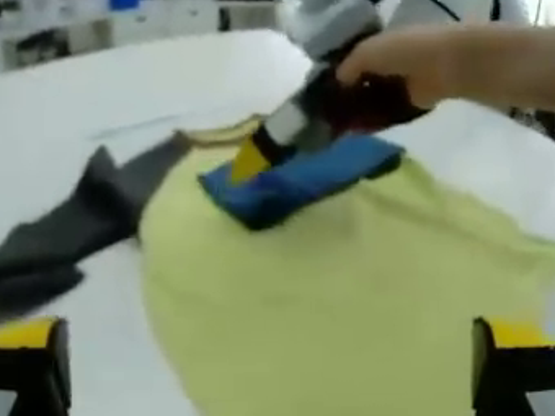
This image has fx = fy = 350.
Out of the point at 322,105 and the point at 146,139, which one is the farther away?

The point at 146,139

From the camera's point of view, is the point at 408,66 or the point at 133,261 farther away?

The point at 133,261

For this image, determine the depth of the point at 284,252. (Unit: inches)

10.8 inches

